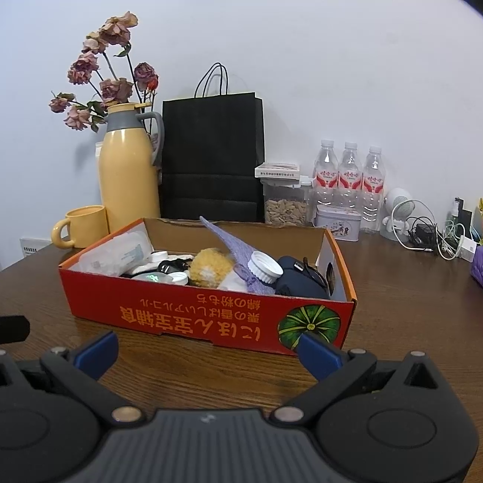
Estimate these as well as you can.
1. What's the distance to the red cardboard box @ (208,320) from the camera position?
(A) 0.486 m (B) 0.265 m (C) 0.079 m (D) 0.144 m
(B) 0.265 m
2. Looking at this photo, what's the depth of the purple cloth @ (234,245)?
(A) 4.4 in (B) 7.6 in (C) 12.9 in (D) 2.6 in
(C) 12.9 in
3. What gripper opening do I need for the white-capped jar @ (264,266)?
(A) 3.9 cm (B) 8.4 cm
(A) 3.9 cm
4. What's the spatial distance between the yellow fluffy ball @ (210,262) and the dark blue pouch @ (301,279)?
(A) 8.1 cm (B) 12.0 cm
(B) 12.0 cm
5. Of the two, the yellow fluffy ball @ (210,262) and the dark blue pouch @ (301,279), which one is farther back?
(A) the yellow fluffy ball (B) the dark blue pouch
(A) the yellow fluffy ball
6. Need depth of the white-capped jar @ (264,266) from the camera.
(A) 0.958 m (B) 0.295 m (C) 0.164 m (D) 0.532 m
(B) 0.295 m
